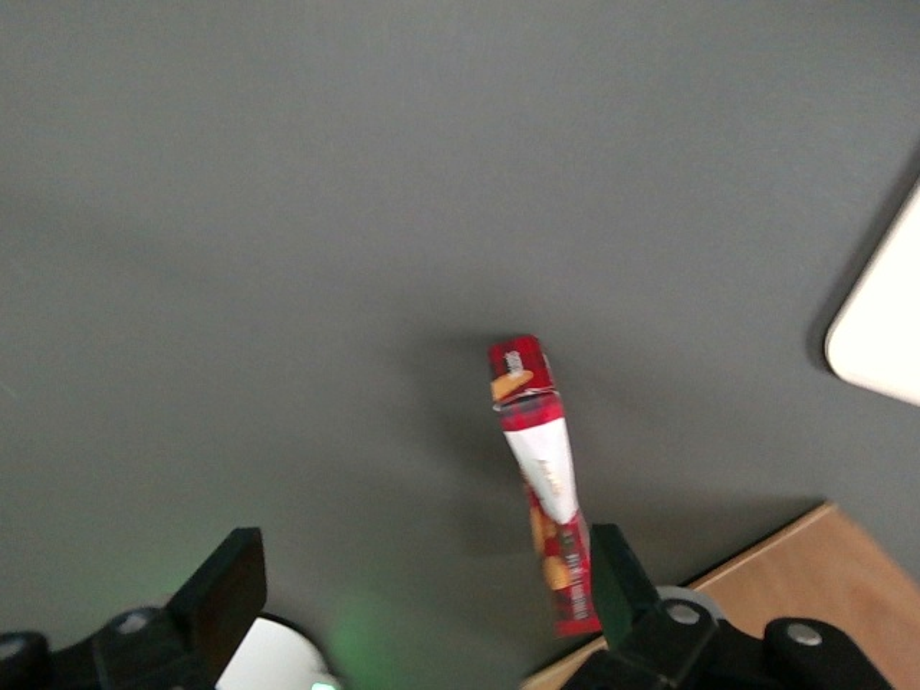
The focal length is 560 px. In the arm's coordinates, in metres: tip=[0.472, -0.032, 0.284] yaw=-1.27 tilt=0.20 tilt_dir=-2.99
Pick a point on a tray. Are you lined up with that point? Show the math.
Tray: pixel (883, 331)
Where the gripper would land: (456, 291)
Offset right in the image ≈ 0.327 m
Offset up in the image ≈ -0.031 m
Image right, in the arm's axes = (cos(yaw), sin(yaw)) = (cos(-1.27), sin(-1.27)) = (0.296, -0.955)
Image up, in the arm's axes = (-sin(yaw), cos(yaw)) = (0.955, 0.296)
Move = offset right × image right + offset up × image up = 0.327 × (0.296, -0.955) + (-0.031) × (0.955, 0.296) = (0.067, -0.321) m
Goal = tip + move = (0.472, -0.032) + (0.067, -0.321) = (0.539, -0.353) m
Length of the move = √(0.067² + (-0.321)²) = 0.328 m
Lined up (within 0.02 m)? 0.328 ≥ 0.02, so no
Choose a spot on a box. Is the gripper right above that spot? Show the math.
Box: pixel (545, 476)
Where the gripper would land: (456, 291)
Offset right in the image ≈ 0.060 m
Offset up in the image ≈ -0.097 m
Image right, in the arm's axes = (cos(yaw), sin(yaw)) = (cos(-1.27), sin(-1.27)) = (0.296, -0.955)
Image up, in the arm's axes = (-sin(yaw), cos(yaw)) = (0.955, 0.296)
Move = offset right × image right + offset up × image up = 0.060 × (0.296, -0.955) + (-0.097) × (0.955, 0.296) = (-0.075, -0.086) m
Goal = tip + move = (0.472, -0.032) + (-0.075, -0.086) = (0.397, -0.118) m
Length of the move = √((-0.075)² + (-0.086)²) = 0.114 m
Lined up (within 0.02 m)? 0.114 ≥ 0.02, so no
